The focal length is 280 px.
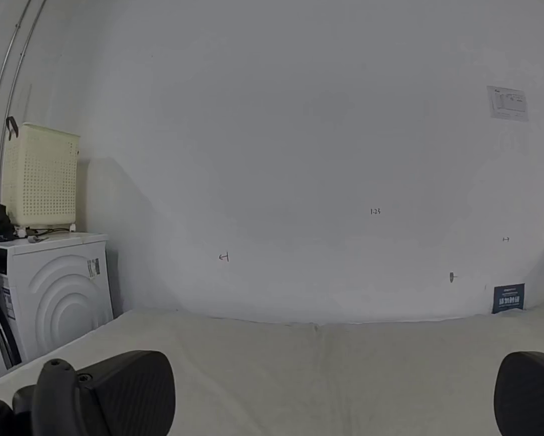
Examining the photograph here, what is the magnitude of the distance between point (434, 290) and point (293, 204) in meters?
0.70

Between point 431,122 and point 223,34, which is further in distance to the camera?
point 223,34

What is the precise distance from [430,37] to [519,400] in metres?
1.46

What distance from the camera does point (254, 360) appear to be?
2.612 ft

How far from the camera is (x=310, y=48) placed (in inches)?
44.91

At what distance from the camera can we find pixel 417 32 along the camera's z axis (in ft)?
3.35

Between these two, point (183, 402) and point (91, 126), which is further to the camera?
point (91, 126)

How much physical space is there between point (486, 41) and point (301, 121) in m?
1.03

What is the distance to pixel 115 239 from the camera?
139.3 centimetres

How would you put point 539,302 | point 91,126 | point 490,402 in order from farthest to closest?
1. point 91,126
2. point 539,302
3. point 490,402

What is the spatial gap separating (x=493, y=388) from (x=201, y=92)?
156.0cm

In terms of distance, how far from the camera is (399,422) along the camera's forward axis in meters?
0.46

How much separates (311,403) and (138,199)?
3.928ft

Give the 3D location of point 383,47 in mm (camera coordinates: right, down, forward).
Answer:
(471, -775, 1063)

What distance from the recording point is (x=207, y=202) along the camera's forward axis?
1.26 metres

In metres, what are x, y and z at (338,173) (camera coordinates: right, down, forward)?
(0.266, -0.180, 1.124)

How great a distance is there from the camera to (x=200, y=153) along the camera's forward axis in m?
1.26

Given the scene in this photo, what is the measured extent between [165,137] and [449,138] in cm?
130.3

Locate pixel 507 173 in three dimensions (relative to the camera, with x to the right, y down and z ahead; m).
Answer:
(1.021, -0.199, 0.944)

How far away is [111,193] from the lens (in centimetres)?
139.5

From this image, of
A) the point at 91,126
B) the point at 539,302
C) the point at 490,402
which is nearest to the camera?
the point at 490,402

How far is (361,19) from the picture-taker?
3.546 ft
